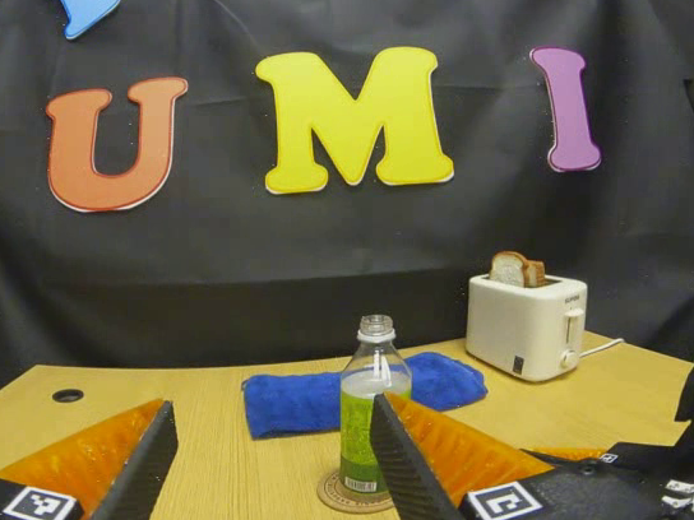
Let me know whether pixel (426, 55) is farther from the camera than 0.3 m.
yes
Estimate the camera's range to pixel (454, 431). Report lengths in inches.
4.8 in
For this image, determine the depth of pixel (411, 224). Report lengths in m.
0.667 m
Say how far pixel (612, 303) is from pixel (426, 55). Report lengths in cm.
66.1 cm
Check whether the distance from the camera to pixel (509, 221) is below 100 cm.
yes
